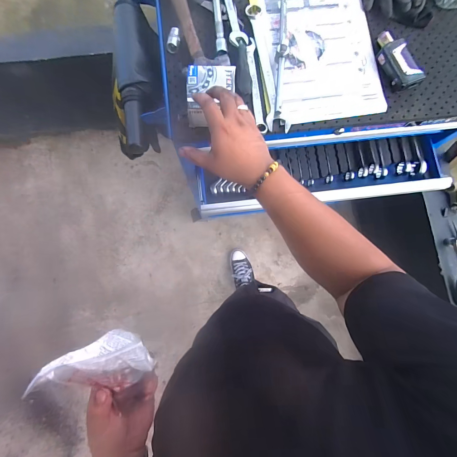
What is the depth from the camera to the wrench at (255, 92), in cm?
51.7
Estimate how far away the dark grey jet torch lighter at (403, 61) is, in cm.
52.5
